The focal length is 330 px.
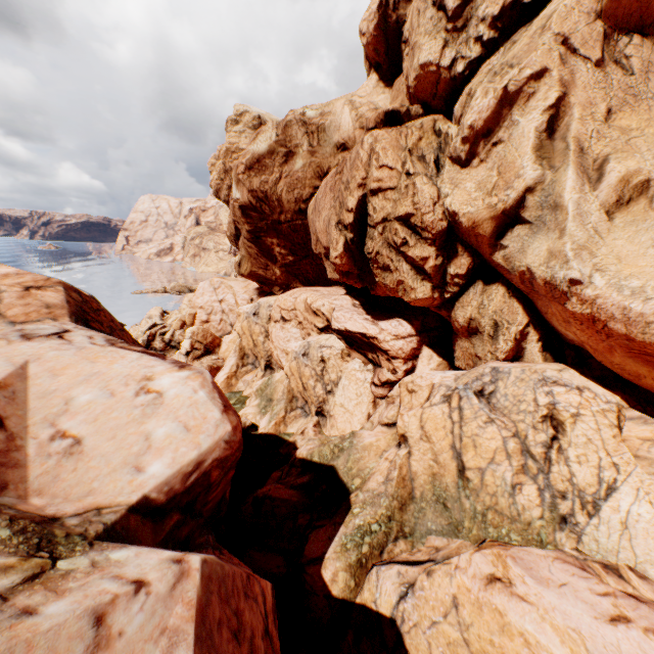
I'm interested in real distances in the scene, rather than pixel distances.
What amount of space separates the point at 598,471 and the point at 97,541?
42.9 feet

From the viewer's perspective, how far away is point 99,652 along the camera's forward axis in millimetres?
3666

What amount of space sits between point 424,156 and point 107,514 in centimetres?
1683

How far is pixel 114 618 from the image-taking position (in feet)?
12.9

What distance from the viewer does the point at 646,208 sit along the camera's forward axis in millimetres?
9633

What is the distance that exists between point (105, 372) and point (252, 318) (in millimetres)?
25071

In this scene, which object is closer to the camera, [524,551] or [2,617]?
[2,617]

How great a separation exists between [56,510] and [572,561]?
41.0ft

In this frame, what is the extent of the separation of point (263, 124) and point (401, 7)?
196 ft

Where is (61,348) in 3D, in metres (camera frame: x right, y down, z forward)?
(-7.71, 0.64, 9.51)

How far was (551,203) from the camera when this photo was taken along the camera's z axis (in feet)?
34.5

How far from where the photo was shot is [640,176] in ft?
31.7

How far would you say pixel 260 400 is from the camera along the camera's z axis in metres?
28.7

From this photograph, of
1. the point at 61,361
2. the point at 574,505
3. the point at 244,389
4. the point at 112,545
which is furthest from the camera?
the point at 244,389

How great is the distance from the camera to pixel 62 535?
17.5 feet

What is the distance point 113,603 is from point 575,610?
9304 millimetres

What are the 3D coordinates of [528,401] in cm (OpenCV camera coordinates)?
(702, 258, 1137)

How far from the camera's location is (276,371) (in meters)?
33.3

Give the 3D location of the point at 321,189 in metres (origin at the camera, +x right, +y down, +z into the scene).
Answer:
(-0.38, -9.29, 22.09)

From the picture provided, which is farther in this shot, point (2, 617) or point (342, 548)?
point (342, 548)

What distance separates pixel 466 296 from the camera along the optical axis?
603 inches

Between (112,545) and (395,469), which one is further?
(395,469)

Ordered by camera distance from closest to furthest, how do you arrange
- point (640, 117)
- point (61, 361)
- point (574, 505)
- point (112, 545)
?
point (112, 545)
point (61, 361)
point (574, 505)
point (640, 117)
